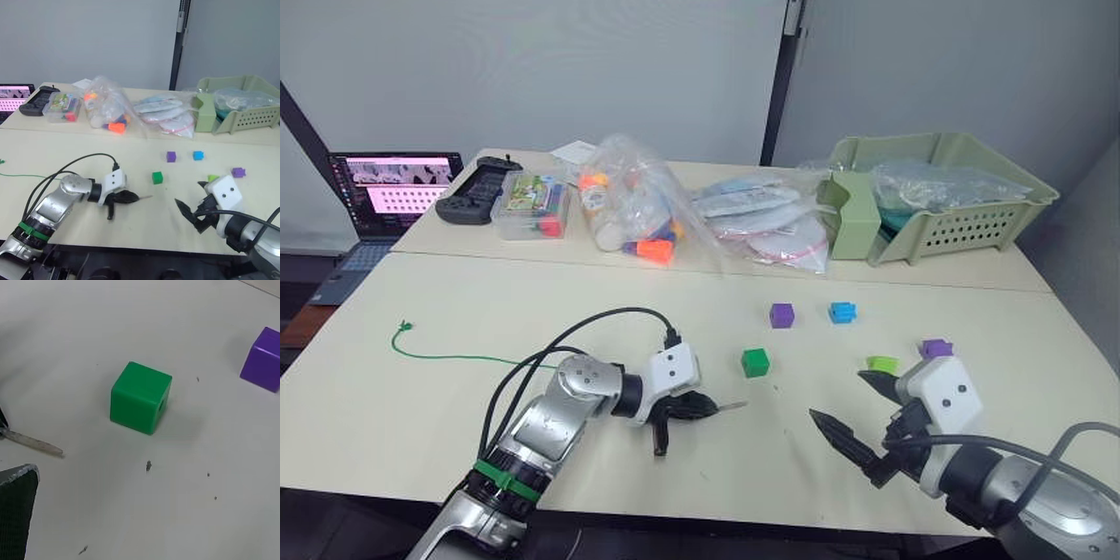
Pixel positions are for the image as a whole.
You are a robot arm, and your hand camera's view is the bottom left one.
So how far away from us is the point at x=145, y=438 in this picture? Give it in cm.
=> Estimated at 23.4 centimetres.
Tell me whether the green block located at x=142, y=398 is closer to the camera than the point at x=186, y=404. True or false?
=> true
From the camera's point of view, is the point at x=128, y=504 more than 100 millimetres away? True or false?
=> true
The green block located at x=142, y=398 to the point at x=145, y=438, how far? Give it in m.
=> It's about 0.029 metres.
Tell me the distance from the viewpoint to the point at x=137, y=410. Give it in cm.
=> That's 22.4 centimetres.
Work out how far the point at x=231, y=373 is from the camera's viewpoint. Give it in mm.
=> It's about 279 millimetres away.
